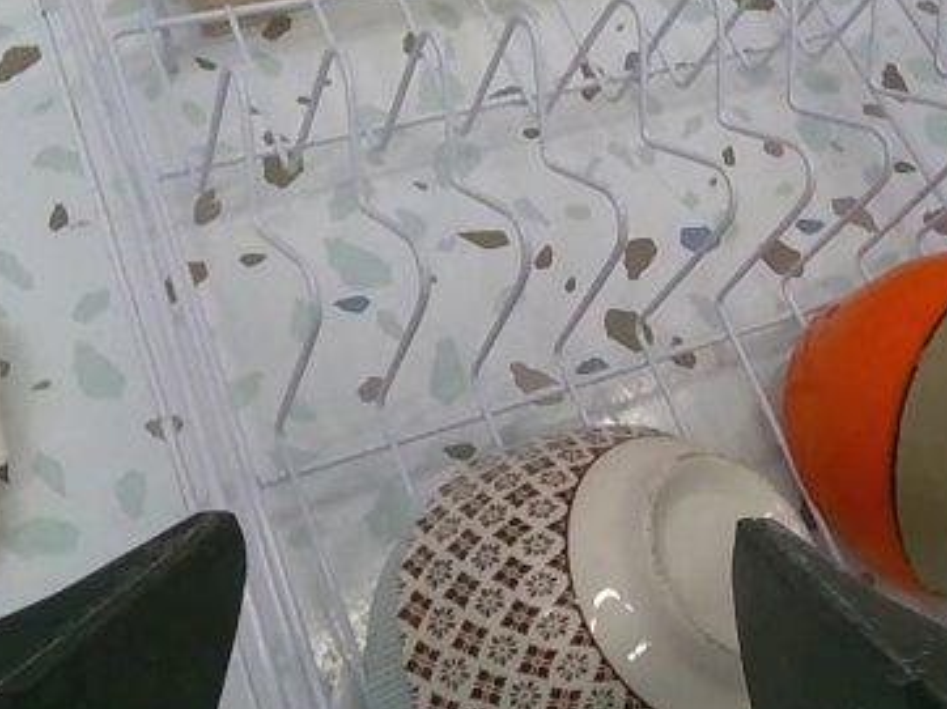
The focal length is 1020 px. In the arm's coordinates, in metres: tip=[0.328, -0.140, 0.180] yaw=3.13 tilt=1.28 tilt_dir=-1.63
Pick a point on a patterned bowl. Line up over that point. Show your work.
Patterned bowl: pixel (558, 689)
Spot straight below the gripper: (438, 656)
Offset right in the image ≈ 0.026 m
Offset up in the image ≈ -0.010 m
Image right, in the arm's axes = (cos(yaw), sin(yaw)) = (cos(3.13), sin(3.13)) = (-1.000, 0.012)
Image up, in the arm's axes = (-sin(yaw), cos(yaw)) = (-0.012, -1.000)
Move = offset right × image right + offset up × image up = 0.026 × (-1.000, 0.012) + (-0.010) × (-0.012, -1.000) = (-0.026, 0.010) m
Goal = tip + move = (0.328, -0.140) + (-0.026, 0.010) = (0.302, -0.130) m
Length of the move = √((-0.026)² + 0.010²) = 0.028 m
Lined up before moving (within 0.02 m)? 0.028 ≥ 0.02, so no
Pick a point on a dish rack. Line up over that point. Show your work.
Dish rack: pixel (540, 187)
Spot straight below the gripper: (438, 656)
Offset right in the image ≈ 0.036 m
Offset up in the image ≈ 0.183 m
Image right, in the arm's axes = (cos(yaw), sin(yaw)) = (cos(3.13), sin(3.13)) = (-1.000, 0.012)
Image up, in the arm's axes = (-sin(yaw), cos(yaw)) = (-0.012, -1.000)
Move = offset right × image right + offset up × image up = 0.036 × (-1.000, 0.012) + 0.183 × (-0.012, -1.000) = (-0.038, -0.183) m
Goal = tip + move = (0.328, -0.140) + (-0.038, -0.183) = (0.290, -0.323) m
Length of the move = √((-0.038)² + (-0.183)²) = 0.187 m
Lined up before moving (within 0.02 m)? 0.187 ≥ 0.02, so no
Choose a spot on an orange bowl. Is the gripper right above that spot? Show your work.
Orange bowl: pixel (854, 362)
Spot straight below the gripper: (438, 656)
Offset right in the image ≈ 0.115 m
Offset up in the image ≈ 0.084 m
Image right, in the arm's axes = (cos(yaw), sin(yaw)) = (cos(3.13), sin(3.13)) = (-1.000, 0.012)
Image up, in the arm's axes = (-sin(yaw), cos(yaw)) = (-0.012, -1.000)
Move = offset right × image right + offset up × image up = 0.115 × (-1.000, 0.012) + 0.084 × (-0.012, -1.000) = (-0.116, -0.083) m
Goal = tip + move = (0.328, -0.140) + (-0.116, -0.083) = (0.212, -0.223) m
Length of the move = √((-0.116)² + (-0.083)²) = 0.143 m
Lined up (within 0.02 m)? 0.143 ≥ 0.02, so no
